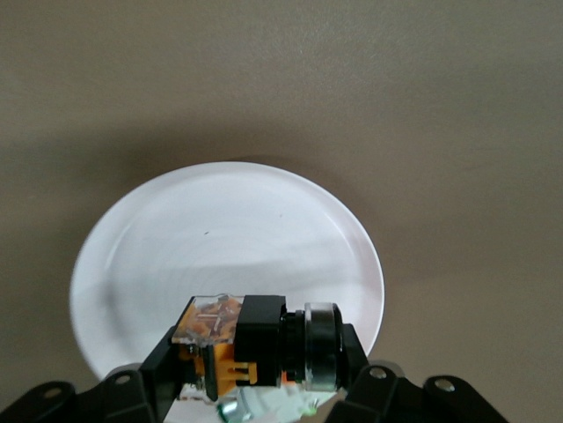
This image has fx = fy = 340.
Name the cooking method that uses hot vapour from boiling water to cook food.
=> Steaming
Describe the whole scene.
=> A round white plate sits on a plain brownish-grey surface. In front of it, black gripper fingers hold a part with a black body, a clear cover and orange pieces, and something pale green and clear is partly visible below it.
Which one is more distant from the lens: the spot at (x=252, y=345) or pixel (x=30, y=111)?
=> pixel (x=30, y=111)
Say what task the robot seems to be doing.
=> The gripper seems to be holding a switch-like part over a white plate, either picking it up or putting it down.
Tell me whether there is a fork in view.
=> No, there is no fork in view.
